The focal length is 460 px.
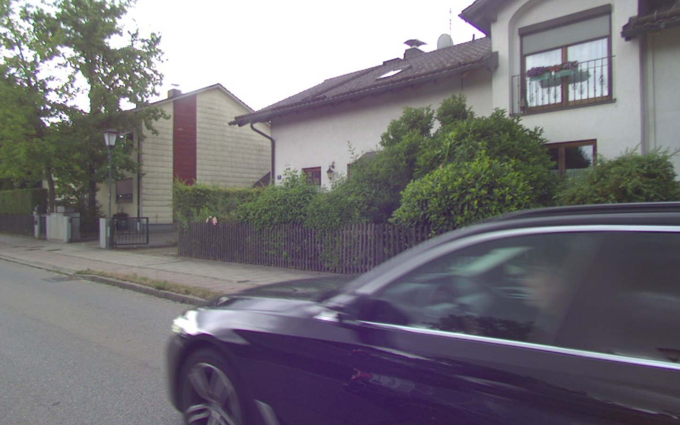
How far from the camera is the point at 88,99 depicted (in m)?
20.6

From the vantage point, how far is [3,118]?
17494mm

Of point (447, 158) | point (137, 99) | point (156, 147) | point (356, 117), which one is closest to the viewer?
point (447, 158)

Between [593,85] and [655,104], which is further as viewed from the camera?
[593,85]

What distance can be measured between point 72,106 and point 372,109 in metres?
16.6

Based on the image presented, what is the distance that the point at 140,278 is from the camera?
30.1ft

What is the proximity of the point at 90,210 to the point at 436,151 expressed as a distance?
20.3m

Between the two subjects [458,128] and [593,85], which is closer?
[458,128]

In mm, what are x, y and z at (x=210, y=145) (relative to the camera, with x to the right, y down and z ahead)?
(-7751, -3921, 27300)

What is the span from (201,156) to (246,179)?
350 cm

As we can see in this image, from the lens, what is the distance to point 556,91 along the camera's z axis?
1133cm

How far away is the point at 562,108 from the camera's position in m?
10.6

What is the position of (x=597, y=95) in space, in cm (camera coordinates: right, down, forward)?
(577, -257, 1069)

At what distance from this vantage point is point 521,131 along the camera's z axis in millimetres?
9730

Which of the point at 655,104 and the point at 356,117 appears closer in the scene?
the point at 655,104

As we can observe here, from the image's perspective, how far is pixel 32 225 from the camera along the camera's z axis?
2144cm

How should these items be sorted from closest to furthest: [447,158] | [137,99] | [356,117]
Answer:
[447,158], [356,117], [137,99]

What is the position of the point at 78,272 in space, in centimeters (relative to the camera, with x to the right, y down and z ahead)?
(-629, 139, 1090)

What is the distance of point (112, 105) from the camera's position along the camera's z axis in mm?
21525

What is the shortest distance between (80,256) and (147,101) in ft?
29.9

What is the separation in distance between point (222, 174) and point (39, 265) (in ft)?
53.0

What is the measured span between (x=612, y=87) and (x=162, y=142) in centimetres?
2146

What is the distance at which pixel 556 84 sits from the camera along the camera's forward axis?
445 inches
